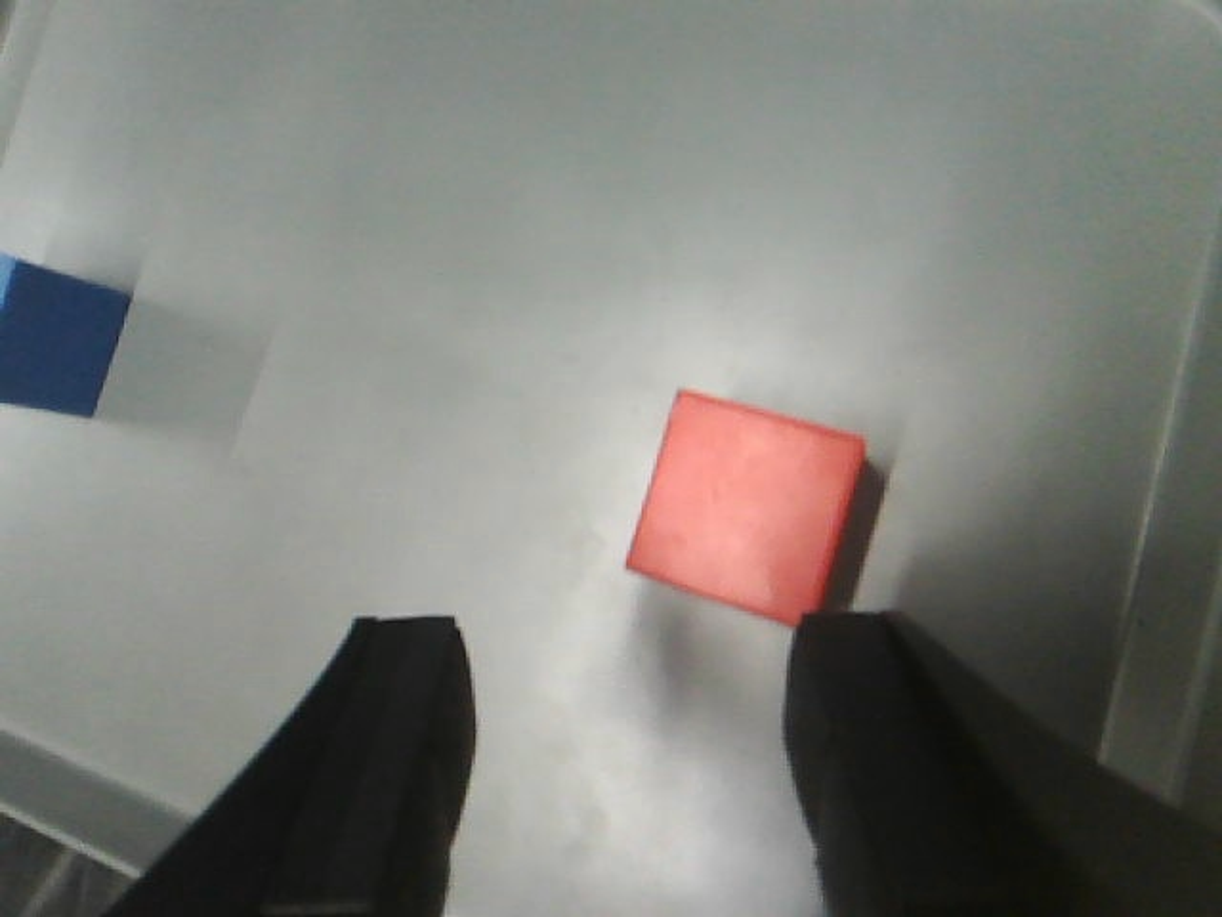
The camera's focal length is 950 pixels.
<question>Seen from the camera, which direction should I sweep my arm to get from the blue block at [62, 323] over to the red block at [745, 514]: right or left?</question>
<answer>right</answer>
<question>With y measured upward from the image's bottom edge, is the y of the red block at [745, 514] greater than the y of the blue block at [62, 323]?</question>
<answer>no</answer>
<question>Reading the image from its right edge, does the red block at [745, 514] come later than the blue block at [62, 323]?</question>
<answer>no</answer>
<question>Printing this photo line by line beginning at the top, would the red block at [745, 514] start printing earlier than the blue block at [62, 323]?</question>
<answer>no</answer>
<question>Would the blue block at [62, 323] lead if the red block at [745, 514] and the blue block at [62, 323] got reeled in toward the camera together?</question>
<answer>no</answer>
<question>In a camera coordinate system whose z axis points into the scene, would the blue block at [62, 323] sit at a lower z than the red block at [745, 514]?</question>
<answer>no</answer>
